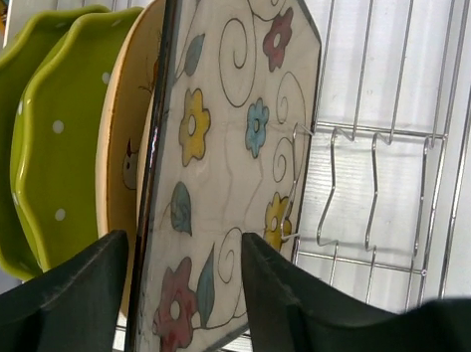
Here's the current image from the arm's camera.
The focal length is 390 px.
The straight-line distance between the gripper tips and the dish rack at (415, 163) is 26.3 centimeters.
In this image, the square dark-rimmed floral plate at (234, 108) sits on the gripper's right.
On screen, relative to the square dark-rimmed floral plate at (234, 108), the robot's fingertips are lower.
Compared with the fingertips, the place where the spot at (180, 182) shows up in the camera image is higher.
